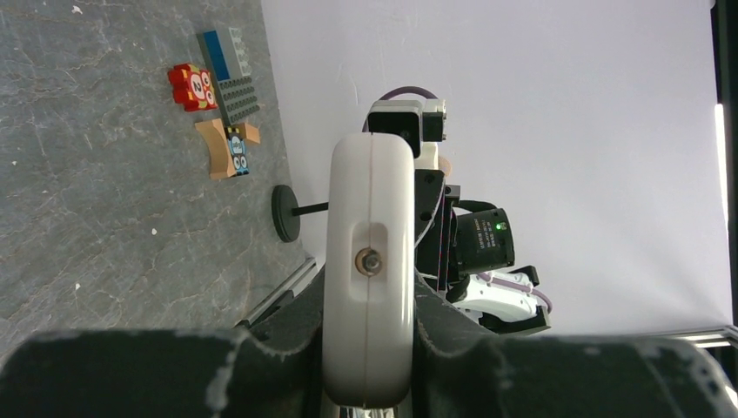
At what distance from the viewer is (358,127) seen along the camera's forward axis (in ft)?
2.848

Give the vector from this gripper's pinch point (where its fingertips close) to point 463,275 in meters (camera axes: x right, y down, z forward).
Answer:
(0.085, 0.043, 0.203)

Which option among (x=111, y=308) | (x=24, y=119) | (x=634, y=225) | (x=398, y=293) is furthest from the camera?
(x=634, y=225)

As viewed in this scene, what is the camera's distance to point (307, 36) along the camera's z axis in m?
0.852

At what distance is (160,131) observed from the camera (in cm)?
40.6

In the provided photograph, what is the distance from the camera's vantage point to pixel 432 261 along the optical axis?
26.4 cm

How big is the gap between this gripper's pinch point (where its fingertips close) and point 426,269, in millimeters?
121

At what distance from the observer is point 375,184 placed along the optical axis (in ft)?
0.238

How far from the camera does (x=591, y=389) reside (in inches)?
1.22

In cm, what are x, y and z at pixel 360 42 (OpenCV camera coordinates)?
(-3.2, -37.9, 84.7)

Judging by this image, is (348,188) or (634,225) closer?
(348,188)

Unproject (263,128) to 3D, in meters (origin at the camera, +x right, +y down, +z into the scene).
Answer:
(-0.211, -0.153, 0.709)

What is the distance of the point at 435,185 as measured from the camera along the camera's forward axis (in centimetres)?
26.8

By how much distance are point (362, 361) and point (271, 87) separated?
796mm

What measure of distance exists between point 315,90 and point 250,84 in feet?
0.803

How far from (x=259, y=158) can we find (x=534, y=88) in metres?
0.607

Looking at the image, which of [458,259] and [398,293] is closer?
[398,293]

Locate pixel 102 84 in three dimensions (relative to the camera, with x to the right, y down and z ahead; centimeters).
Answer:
(-24.4, -11.2, 33.2)

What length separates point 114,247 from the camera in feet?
1.056

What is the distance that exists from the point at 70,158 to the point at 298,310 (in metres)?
0.307

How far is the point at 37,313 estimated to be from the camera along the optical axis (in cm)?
25.1

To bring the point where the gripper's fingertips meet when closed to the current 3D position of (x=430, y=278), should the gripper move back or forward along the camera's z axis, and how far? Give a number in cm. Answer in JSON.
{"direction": "forward", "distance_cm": 11.2}

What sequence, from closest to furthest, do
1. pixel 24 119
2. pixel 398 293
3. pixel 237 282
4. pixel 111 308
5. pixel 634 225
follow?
pixel 398 293 < pixel 24 119 < pixel 111 308 < pixel 237 282 < pixel 634 225

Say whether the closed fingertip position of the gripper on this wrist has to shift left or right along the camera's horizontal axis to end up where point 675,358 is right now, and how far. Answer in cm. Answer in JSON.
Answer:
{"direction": "right", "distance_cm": 2.9}

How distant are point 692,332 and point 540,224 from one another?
42.8 centimetres

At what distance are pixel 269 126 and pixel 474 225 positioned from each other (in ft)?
1.731

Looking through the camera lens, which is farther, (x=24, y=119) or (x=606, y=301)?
(x=606, y=301)
